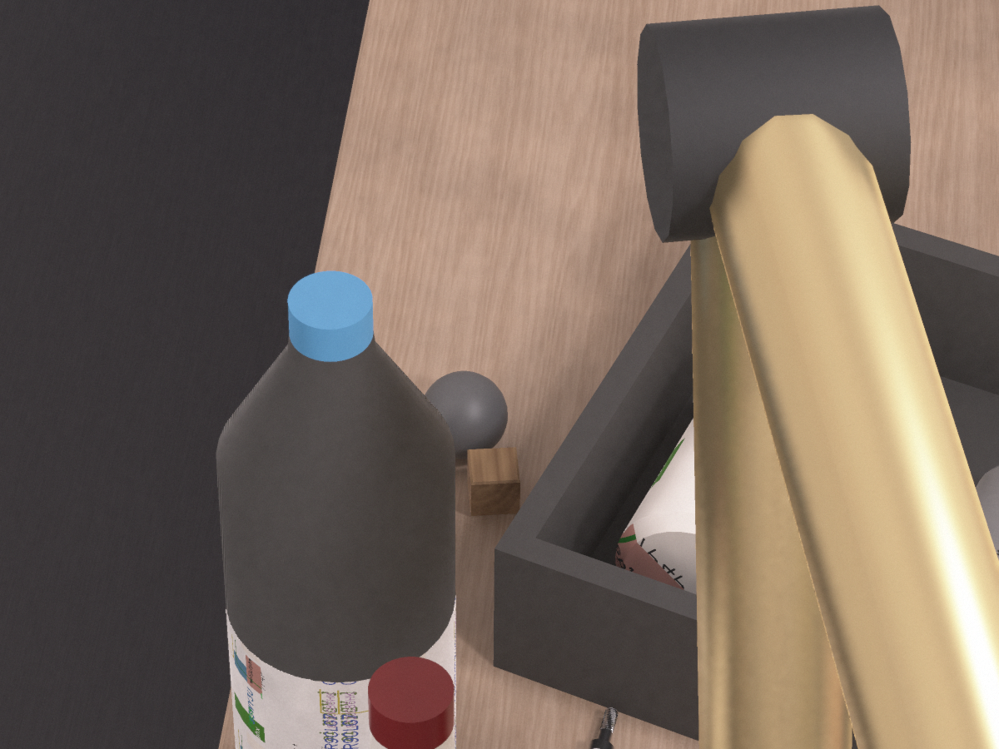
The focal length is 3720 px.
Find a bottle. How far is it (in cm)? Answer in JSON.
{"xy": [332, 527], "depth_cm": 133.4}
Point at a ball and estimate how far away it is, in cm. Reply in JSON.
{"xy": [470, 409], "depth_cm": 166.0}
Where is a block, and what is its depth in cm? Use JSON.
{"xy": [493, 481], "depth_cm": 164.8}
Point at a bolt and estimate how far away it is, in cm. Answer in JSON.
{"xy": [605, 731], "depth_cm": 156.4}
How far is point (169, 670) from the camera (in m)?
2.665
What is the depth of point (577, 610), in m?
1.550
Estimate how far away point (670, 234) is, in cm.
122.3
